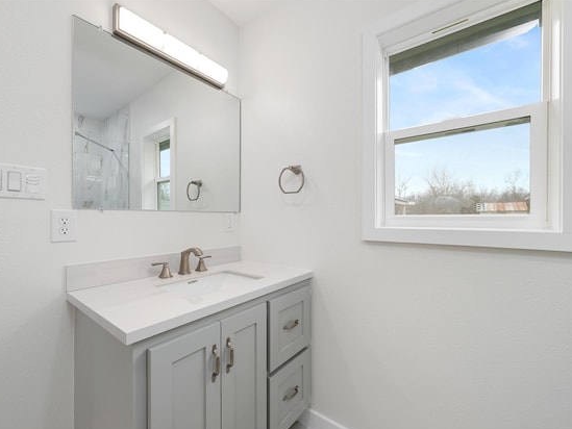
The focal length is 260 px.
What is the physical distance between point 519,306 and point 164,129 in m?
1.67

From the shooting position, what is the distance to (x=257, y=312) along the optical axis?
1064mm

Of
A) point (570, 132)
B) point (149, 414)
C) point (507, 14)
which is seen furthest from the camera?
point (507, 14)

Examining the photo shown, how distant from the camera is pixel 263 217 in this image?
5.35ft

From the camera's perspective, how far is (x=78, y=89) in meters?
1.02

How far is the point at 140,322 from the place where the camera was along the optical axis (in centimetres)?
72

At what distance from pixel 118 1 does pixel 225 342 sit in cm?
153

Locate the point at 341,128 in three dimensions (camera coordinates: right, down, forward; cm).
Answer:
(27, -43, 135)

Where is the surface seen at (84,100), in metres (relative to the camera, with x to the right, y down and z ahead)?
(-0.83, -0.47, 1.04)

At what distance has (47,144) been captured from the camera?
3.08ft

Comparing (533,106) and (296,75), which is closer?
(533,106)

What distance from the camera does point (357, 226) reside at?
1292 mm

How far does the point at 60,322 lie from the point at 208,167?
1.00 m

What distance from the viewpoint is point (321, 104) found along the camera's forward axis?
1.41 metres

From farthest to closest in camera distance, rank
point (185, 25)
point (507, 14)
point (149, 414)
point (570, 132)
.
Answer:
point (185, 25), point (507, 14), point (570, 132), point (149, 414)

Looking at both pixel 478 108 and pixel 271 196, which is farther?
pixel 271 196

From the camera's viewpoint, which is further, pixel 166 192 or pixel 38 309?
pixel 166 192

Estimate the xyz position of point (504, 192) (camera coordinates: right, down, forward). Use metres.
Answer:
(0.84, -0.09, 1.08)

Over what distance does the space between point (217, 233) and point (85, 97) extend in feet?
3.01

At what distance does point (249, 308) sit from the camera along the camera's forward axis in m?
1.03

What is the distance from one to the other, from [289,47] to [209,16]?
0.54 metres

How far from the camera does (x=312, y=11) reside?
4.75ft

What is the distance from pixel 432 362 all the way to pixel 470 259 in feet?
1.51
